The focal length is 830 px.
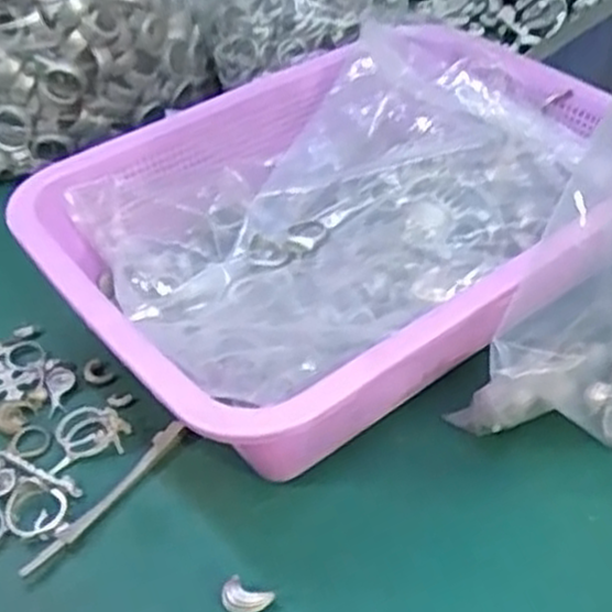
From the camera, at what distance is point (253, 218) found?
1.542ft

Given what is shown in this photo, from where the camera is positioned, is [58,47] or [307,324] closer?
[307,324]

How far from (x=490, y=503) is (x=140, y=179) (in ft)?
0.811

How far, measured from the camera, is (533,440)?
15.22 inches

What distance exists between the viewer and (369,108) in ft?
1.598

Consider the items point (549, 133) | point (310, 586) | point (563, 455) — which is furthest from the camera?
point (549, 133)

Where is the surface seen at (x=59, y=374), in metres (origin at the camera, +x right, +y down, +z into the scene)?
(-0.125, 0.035, 0.437)

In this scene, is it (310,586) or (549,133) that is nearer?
(310,586)

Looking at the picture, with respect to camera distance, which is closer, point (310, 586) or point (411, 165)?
point (310, 586)

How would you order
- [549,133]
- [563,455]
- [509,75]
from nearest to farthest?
[563,455] < [549,133] < [509,75]

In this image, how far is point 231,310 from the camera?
1.327 ft

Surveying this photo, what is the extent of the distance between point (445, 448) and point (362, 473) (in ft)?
0.135

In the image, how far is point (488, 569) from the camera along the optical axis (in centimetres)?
34.4

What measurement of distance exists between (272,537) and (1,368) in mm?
179

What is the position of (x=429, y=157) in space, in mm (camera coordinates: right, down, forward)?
(68, -81, 455)

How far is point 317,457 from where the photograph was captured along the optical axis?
369mm

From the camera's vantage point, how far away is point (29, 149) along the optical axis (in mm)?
556

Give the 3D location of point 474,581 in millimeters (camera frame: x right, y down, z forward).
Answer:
(70, 115, 340)

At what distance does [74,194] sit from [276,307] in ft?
0.399

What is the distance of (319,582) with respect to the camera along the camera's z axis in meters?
0.342

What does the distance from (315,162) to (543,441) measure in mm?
204

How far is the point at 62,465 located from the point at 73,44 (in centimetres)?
25.9

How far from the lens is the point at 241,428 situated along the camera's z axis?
0.304 meters
